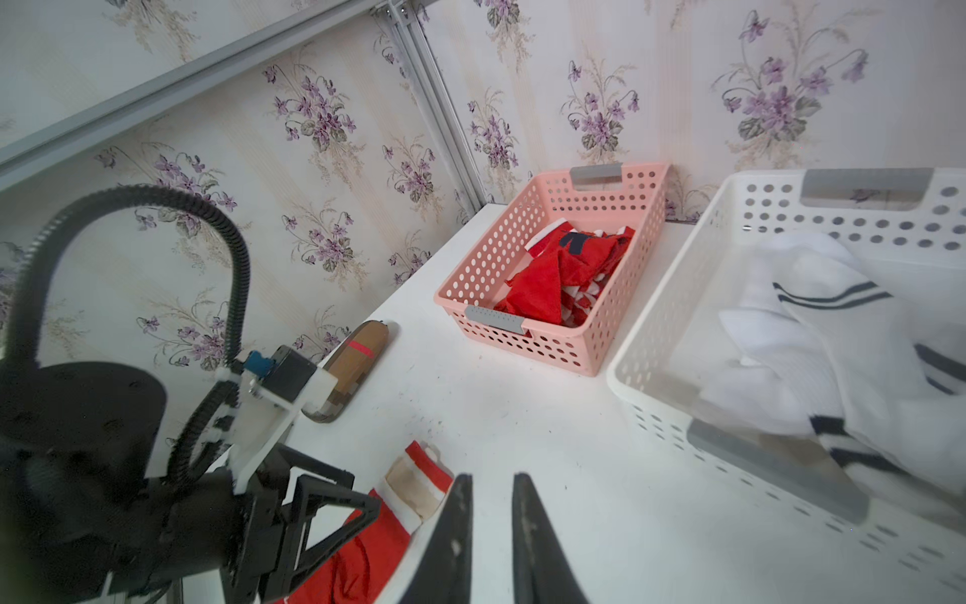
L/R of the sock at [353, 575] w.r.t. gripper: left
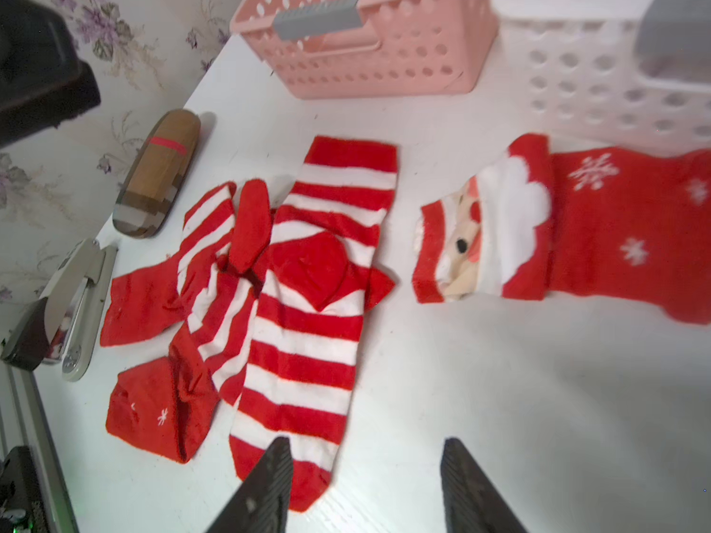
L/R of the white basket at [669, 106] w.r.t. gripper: right
